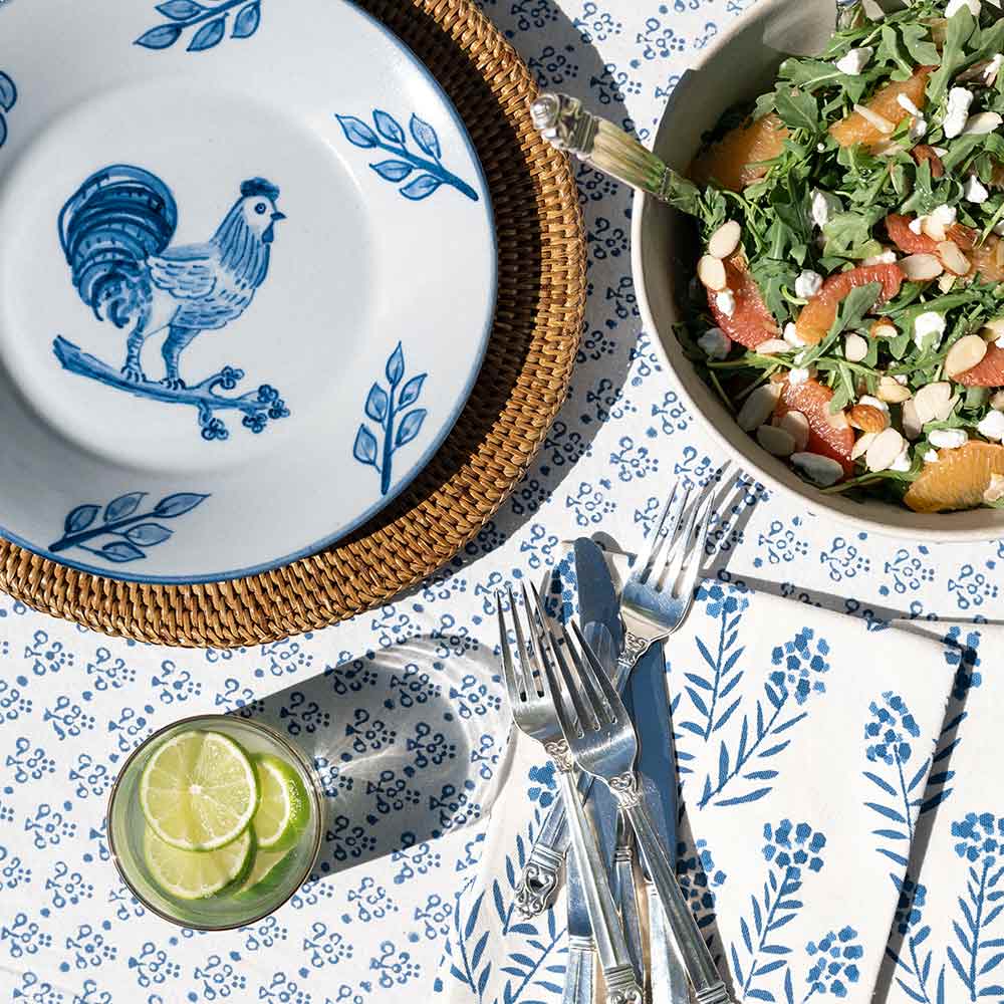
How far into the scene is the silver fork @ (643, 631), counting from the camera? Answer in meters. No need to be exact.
0.68
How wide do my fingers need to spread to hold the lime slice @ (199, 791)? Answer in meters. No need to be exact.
0.05
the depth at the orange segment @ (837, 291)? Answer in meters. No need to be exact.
0.61
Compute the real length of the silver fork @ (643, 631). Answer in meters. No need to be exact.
0.20
